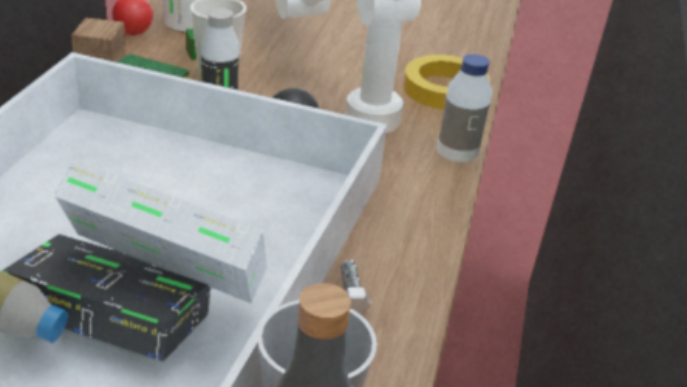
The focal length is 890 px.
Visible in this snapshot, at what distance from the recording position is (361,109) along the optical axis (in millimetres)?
1112

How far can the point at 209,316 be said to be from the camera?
826 mm

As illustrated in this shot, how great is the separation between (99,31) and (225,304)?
0.51 metres

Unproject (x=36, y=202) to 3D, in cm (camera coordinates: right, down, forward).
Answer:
(-33.4, 0.8, 94.8)

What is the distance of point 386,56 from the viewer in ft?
3.55

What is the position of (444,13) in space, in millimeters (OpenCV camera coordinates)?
(156, -280, 1451)

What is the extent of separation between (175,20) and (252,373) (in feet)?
2.42

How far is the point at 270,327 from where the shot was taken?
0.69m

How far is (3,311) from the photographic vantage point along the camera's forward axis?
2.351ft

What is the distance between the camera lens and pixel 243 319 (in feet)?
2.71

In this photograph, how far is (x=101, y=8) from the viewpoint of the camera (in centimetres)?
193.6

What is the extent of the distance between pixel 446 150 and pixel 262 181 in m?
0.23

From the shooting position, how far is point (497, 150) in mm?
2568
